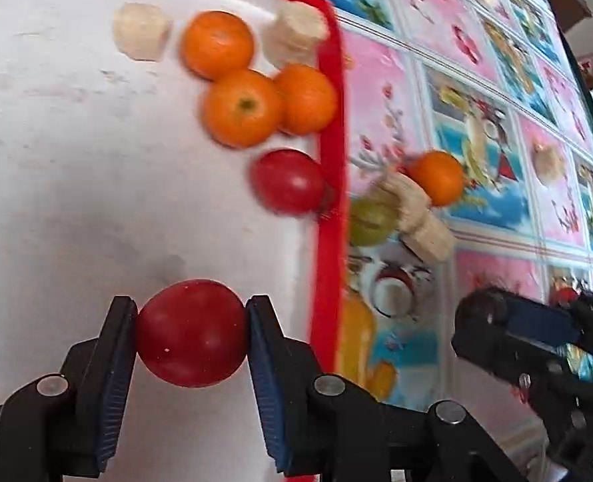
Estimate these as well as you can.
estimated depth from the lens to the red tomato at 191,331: 10.4 cm.
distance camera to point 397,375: 21.5 cm.
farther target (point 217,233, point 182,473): Point 217,233.
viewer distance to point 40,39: 14.8 cm.
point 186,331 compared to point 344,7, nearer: Point 186,331.
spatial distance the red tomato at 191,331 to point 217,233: 7.7 cm.
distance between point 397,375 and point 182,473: 12.3 cm.
